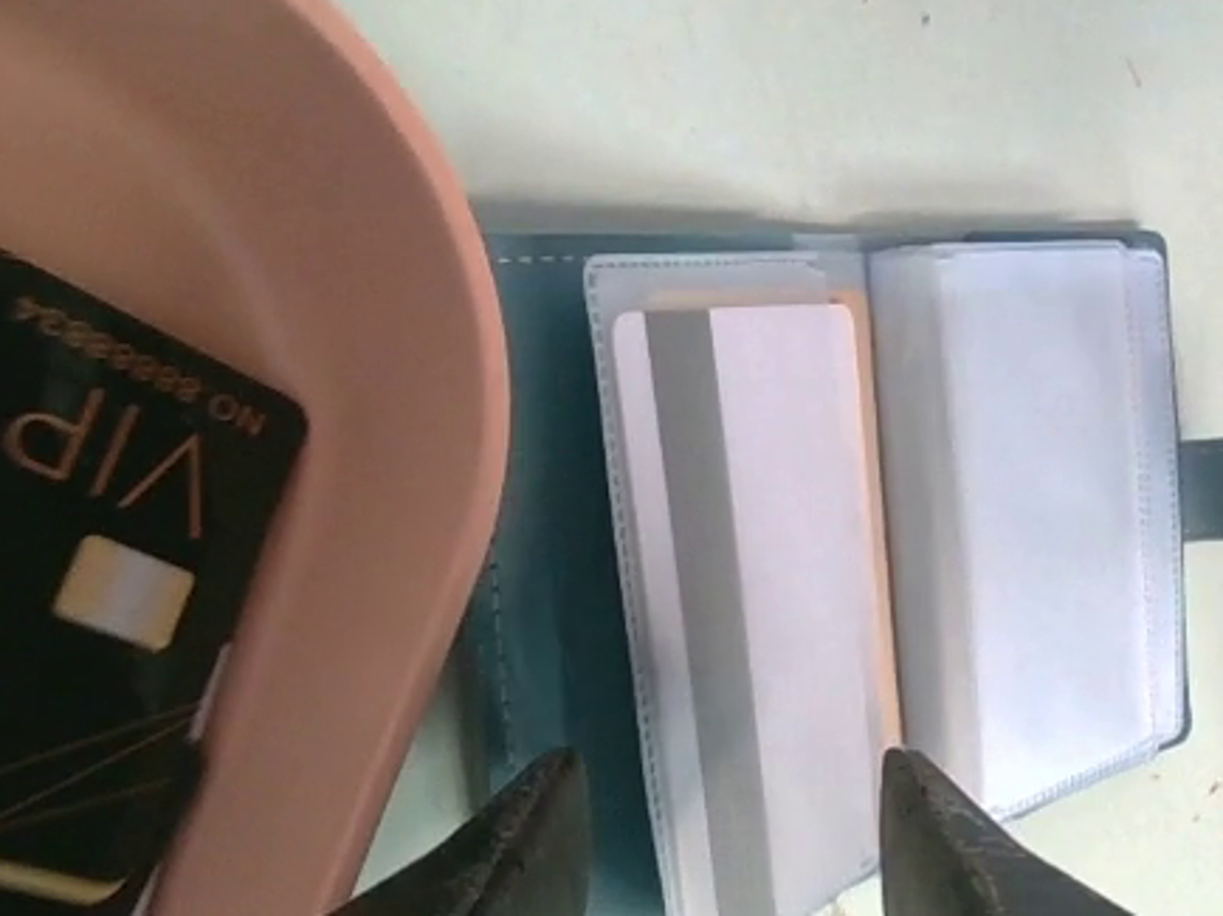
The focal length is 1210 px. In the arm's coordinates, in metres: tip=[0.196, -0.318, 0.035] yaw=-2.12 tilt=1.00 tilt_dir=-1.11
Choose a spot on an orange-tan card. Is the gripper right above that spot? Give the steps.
Orange-tan card: pixel (759, 613)
Where the gripper would land: (686, 765)
Offset right in the image ≈ 0.015 m
Offset up in the image ≈ 0.018 m
Image right, in the arm's axes = (cos(yaw), sin(yaw)) = (cos(-2.12), sin(-2.12)) = (-0.522, -0.853)
Image up, in the arm's axes = (-sin(yaw), cos(yaw)) = (0.853, -0.522)
Move = offset right × image right + offset up × image up = 0.015 × (-0.522, -0.853) + 0.018 × (0.853, -0.522) = (0.008, -0.022) m
New position = tip + move = (0.196, -0.318) + (0.008, -0.022) = (0.204, -0.340) m
Distance to move = √(0.008² + (-0.022)²) = 0.023 m
Lined up (within 0.02 m)? 0.023 ≥ 0.02, so no
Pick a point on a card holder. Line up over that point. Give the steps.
Card holder: pixel (1024, 486)
Where the gripper would land: (686, 765)
Offset right in the image ≈ 0.075 m
Offset up in the image ≈ 0.038 m
Image right, in the arm's axes = (cos(yaw), sin(yaw)) = (cos(-2.12), sin(-2.12)) = (-0.522, -0.853)
Image up, in the arm's axes = (-sin(yaw), cos(yaw)) = (0.853, -0.522)
Move = offset right × image right + offset up × image up = 0.075 × (-0.522, -0.853) + 0.038 × (0.853, -0.522) = (-0.007, -0.084) m
New position = tip + move = (0.196, -0.318) + (-0.007, -0.084) = (0.189, -0.402) m
Distance to move = √((-0.007)² + (-0.084)²) = 0.084 m
Lined up before moving (within 0.02 m)? 0.084 ≥ 0.02, so no
